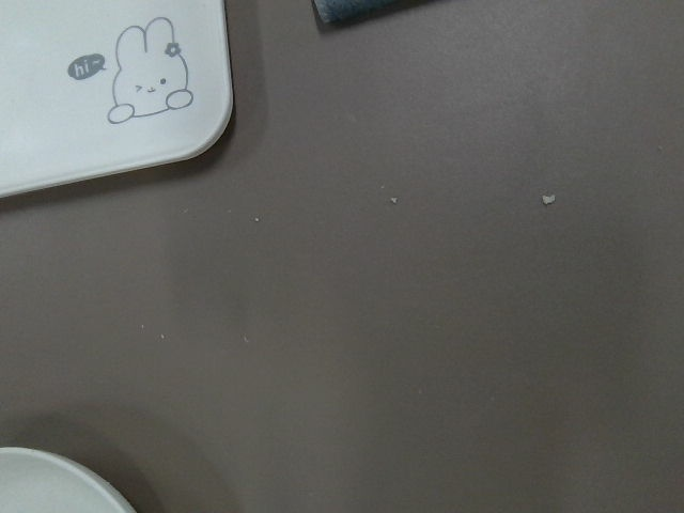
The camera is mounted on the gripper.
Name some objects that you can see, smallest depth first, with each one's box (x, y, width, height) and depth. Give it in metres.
- white bowl: [0, 448, 135, 65], 0.288 m
- white tray: [0, 0, 233, 197], 0.319 m

